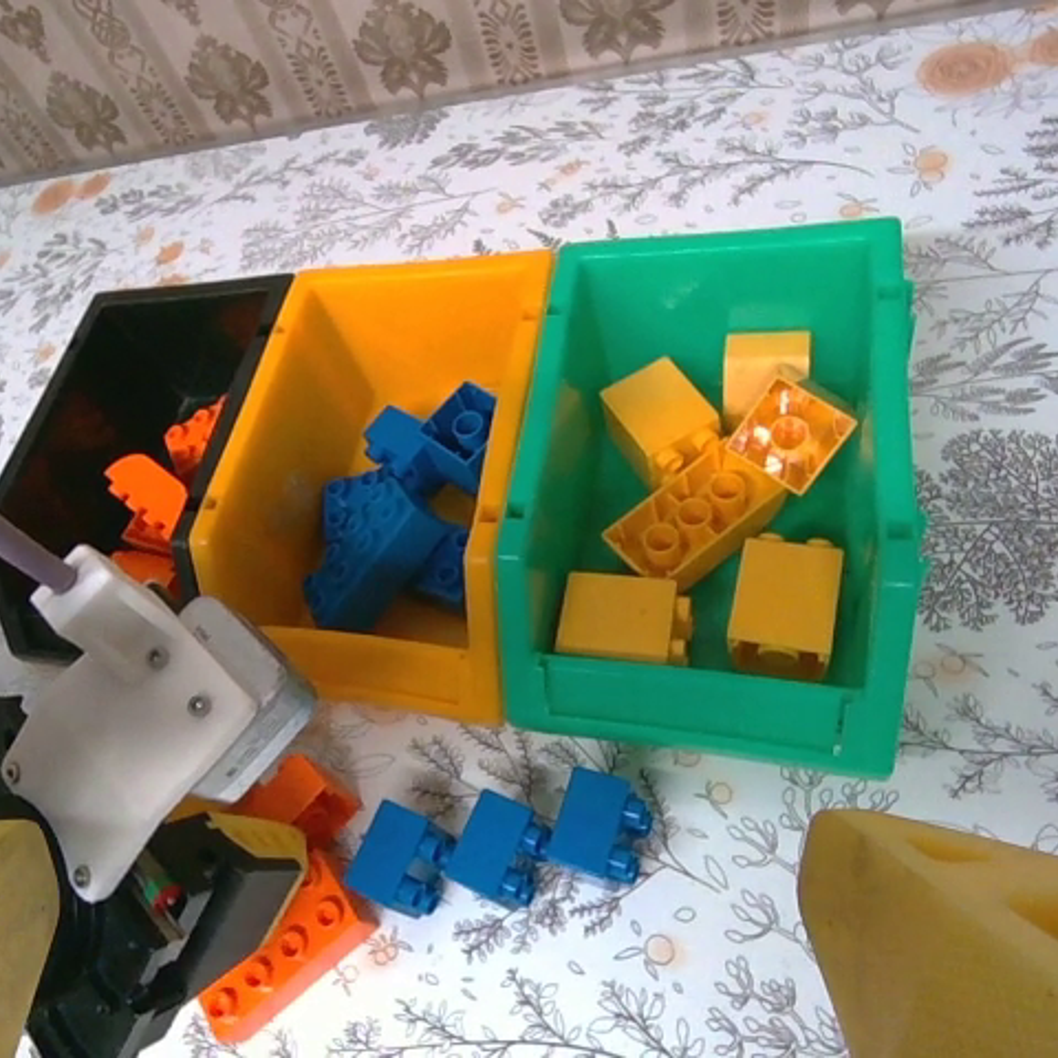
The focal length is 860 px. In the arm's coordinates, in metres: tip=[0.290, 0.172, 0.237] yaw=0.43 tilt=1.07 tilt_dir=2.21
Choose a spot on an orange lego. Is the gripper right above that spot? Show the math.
Orange lego: pixel (318, 931)
Going straight down, the gripper lands at: (676, 1015)
Gap right in the image ≈ -0.115 m
Gap up in the image ≈ 0.028 m
Image right, in the arm's axes = (cos(yaw), sin(yaw)) = (cos(0.43), sin(0.43)) = (0.909, 0.417)
Image up, in the arm's axes = (-sin(yaw), cos(yaw)) = (-0.417, 0.909)
Move = gap right * image right + gap up * image up = -0.115 * (0.909, 0.417) + 0.028 * (-0.417, 0.909) = (-0.116, -0.023) m
Goal = tip + move = (0.290, 0.172) + (-0.116, -0.023) = (0.174, 0.149) m
Length of the move = sqrt((-0.116)^2 + (-0.023)^2) = 0.118 m
Lined up (within 0.02 m)? 0.118 >= 0.02, so no
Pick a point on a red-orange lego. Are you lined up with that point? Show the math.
Red-orange lego: pixel (142, 483)
Going straight down, the gripper lands at: (676, 1015)
Gap right in the image ≈ -0.198 m
Gap up in the image ≈ 0.220 m
Image right, in the arm's axes = (cos(yaw), sin(yaw)) = (cos(0.43), sin(0.43)) = (0.909, 0.417)
Image up, in the arm's axes = (-sin(yaw), cos(yaw)) = (-0.417, 0.909)
Move = gap right * image right + gap up * image up = -0.198 * (0.909, 0.417) + 0.220 * (-0.417, 0.909) = (-0.272, 0.117) m
Goal = tip + move = (0.290, 0.172) + (-0.272, 0.117) = (0.018, 0.289) m
Length of the move = sqrt((-0.272)^2 + 0.117^2) = 0.296 m
Lined up (within 0.02 m)? 0.296 >= 0.02, so no
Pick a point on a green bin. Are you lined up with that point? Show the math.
Green bin: pixel (633, 303)
Going straight down, the gripper lands at: (676, 1015)
Gap right in the image ≈ 0.033 m (as if seen from straight overhead; perspective puts the point's pixel left of the landing spot)
Gap up in the image ≈ 0.242 m
Image right, in the arm's axes = (cos(yaw), sin(yaw)) = (cos(0.43), sin(0.43)) = (0.909, 0.417)
Image up, in the arm's axes = (-sin(yaw), cos(yaw)) = (-0.417, 0.909)
Move = gap right * image right + gap up * image up = 0.033 * (0.909, 0.417) + 0.242 * (-0.417, 0.909) = (-0.071, 0.234) m
Goal = tip + move = (0.290, 0.172) + (-0.071, 0.234) = (0.219, 0.406) m
Length of the move = sqrt((-0.071)^2 + 0.234^2) = 0.245 m
Lined up (within 0.02 m)? 0.245 >= 0.02, so no
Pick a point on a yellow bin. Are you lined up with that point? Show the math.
Yellow bin: pixel (369, 340)
Going straight down, the gripper lands at: (676, 1015)
Gap right in the image ≈ -0.086 m
Gap up in the image ≈ 0.274 m
Image right, in the arm's axes = (cos(yaw), sin(yaw)) = (cos(0.43), sin(0.43)) = (0.909, 0.417)
Image up, in the arm's axes = (-sin(yaw), cos(yaw)) = (-0.417, 0.909)
Move = gap right * image right + gap up * image up = -0.086 * (0.909, 0.417) + 0.274 * (-0.417, 0.909) = (-0.192, 0.213) m
Goal = tip + move = (0.290, 0.172) + (-0.192, 0.213) = (0.098, 0.385) m
Length of the move = sqrt((-0.192)^2 + 0.213^2) = 0.287 m
Lined up (within 0.02 m)? 0.287 >= 0.02, so no
